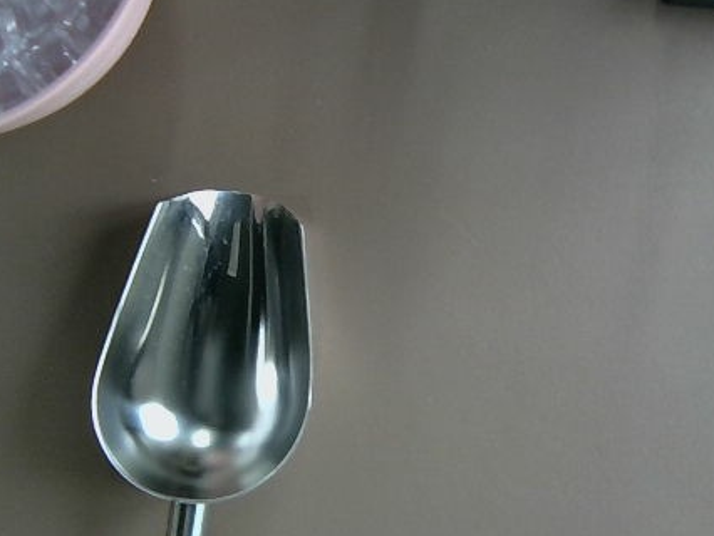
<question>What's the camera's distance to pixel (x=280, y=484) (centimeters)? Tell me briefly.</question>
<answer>Seen from the camera, pixel (x=280, y=484) lies at a depth of 39.2 cm.</answer>
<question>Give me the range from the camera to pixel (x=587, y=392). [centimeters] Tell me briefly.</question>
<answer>From where the picture was taken, pixel (x=587, y=392) is about 38.9 cm away.</answer>
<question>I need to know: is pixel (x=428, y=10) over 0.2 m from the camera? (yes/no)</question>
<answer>yes</answer>
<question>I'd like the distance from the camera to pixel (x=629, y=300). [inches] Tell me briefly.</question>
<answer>Seen from the camera, pixel (x=629, y=300) lies at a depth of 15.3 in.</answer>
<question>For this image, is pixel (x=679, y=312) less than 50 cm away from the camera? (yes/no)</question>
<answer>yes</answer>
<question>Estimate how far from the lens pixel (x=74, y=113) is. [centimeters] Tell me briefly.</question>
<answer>Along the camera's viewing axis, pixel (x=74, y=113) is 38.8 cm out.</answer>
